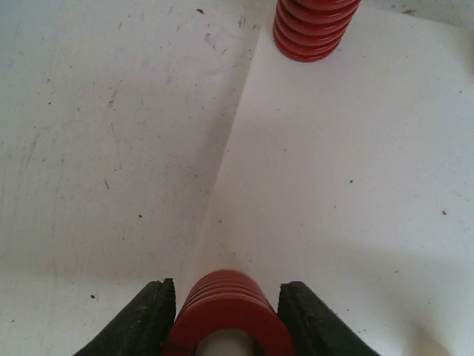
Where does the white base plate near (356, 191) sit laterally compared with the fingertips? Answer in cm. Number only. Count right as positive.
5.2
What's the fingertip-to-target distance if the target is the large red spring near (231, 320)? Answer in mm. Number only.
21
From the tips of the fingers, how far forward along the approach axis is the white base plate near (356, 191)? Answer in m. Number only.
0.048
